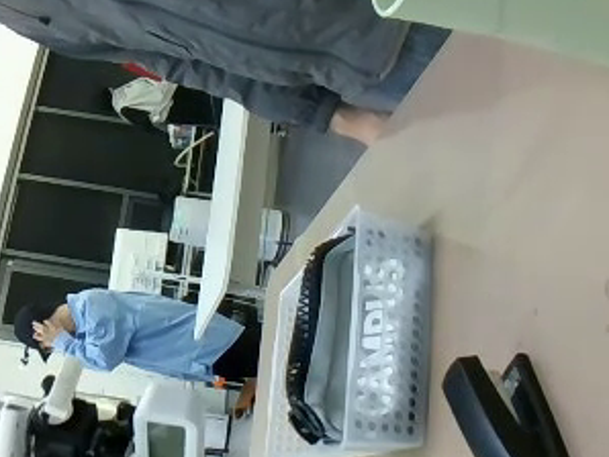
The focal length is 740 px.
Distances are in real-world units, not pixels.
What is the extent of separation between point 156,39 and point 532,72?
44.1cm

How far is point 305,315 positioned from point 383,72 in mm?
310

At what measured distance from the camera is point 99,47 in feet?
2.738

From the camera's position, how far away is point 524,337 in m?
0.473

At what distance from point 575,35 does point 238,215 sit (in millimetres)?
1793

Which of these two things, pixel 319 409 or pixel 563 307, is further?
pixel 319 409

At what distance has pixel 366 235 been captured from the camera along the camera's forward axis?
63.3cm

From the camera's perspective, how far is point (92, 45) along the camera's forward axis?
83.5cm

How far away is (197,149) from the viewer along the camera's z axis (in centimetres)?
599.4

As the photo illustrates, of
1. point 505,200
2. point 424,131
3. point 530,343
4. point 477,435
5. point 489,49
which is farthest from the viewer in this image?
point 424,131

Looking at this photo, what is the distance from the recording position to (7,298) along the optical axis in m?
5.607

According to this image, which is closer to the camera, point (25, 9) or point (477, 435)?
point (477, 435)

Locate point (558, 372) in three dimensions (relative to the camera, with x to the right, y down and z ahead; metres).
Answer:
(0.155, 0.083, 0.425)

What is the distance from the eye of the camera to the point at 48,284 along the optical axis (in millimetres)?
5704

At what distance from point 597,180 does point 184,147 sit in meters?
5.740

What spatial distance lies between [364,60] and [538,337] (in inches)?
17.10

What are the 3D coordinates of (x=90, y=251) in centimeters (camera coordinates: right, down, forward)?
(-172.0, 17.5, 581.6)

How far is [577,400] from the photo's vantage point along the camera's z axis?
1.312 ft

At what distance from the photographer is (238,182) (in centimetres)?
215.4

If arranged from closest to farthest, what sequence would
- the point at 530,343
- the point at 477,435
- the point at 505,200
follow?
the point at 477,435 < the point at 530,343 < the point at 505,200

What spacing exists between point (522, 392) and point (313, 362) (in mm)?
232

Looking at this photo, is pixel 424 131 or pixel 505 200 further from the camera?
pixel 424 131

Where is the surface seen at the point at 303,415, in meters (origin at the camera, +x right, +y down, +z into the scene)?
(0.001, 0.156, 0.609)
